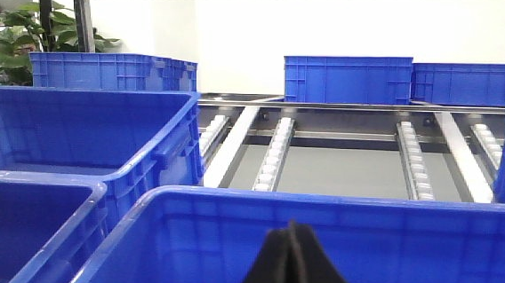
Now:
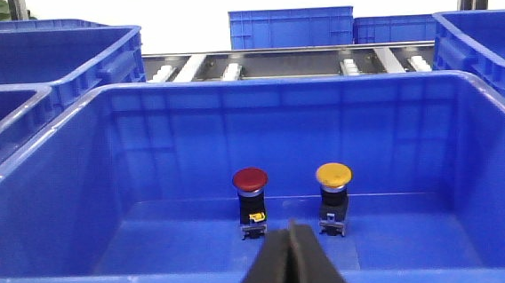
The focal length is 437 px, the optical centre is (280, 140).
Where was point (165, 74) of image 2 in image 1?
[218, 125]
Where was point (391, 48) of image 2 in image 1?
[453, 113]
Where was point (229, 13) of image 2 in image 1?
[285, 57]
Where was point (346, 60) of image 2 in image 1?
[403, 123]
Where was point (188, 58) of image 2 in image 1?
[241, 109]
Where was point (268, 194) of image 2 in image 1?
out of view
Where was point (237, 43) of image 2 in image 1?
[291, 88]
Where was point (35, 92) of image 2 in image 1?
[90, 191]
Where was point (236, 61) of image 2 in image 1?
[289, 115]
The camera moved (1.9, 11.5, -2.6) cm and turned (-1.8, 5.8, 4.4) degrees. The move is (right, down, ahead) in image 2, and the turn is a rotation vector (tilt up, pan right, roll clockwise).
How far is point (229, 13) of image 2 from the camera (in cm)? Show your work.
Same point in image 1: (285, 57)
Lens distortion: small
Corrected for the turn = (285, 57) rotated by (1.8, -5.8, -4.4) degrees = (234, 44)
Shift in y = 44 - 13 = 31 px
Pixels from centre = 44 - 140 = -96 px
Depth = (focal length × move down - pixels from centre × move ahead) / shift = (437 × 11.5 - (-96) × (-2.6)) / 31 = (5025.5 - 249.6) / 31 = 4775.9 / 31 = 154.1 cm
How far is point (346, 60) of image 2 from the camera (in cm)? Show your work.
Same point in image 1: (403, 123)
Lens distortion: small
Corrected for the turn = (403, 123) rotated by (1.8, -5.8, -4.4) degrees = (355, 102)
Shift in y = 102 - 60 = 42 px
Pixels from centre = 102 - 140 = -38 px
Depth = (focal length × move down - pixels from centre × move ahead) / shift = (437 × 11.5 - (-38) × (-2.6)) / 42 = (5025.5 - 98.8) / 42 = 4926.7 / 42 = 117.3 cm
